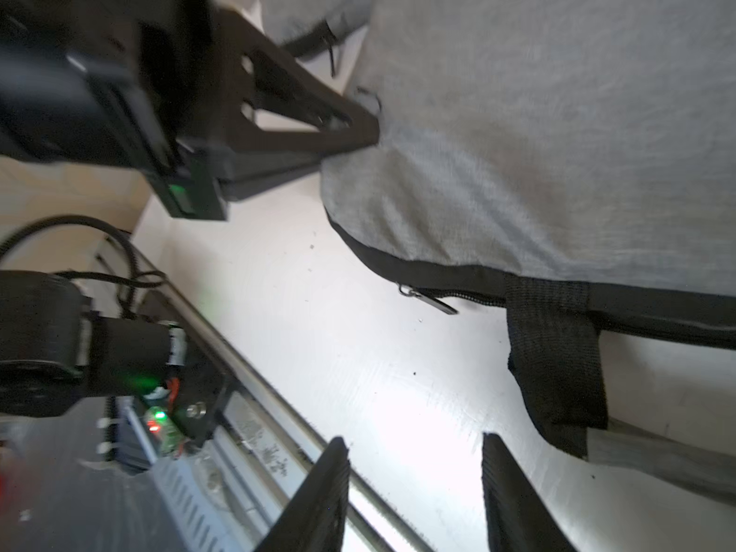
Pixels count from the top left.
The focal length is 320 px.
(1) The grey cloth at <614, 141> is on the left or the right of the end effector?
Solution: right
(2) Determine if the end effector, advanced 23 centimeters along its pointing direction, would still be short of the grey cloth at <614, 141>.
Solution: no
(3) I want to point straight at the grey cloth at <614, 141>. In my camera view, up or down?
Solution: up
